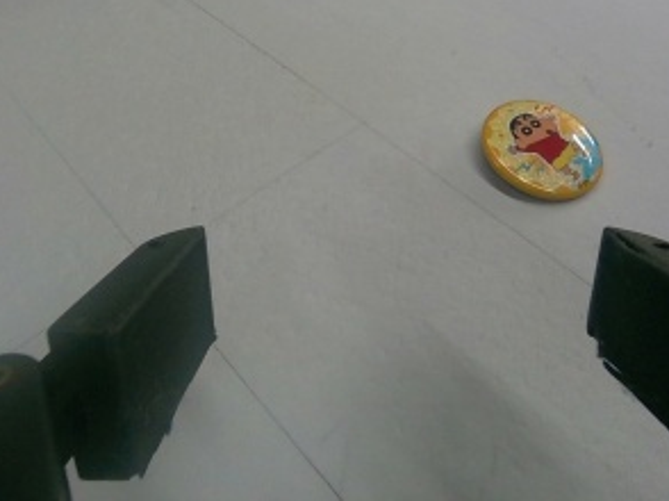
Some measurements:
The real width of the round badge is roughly 1.7 inches.
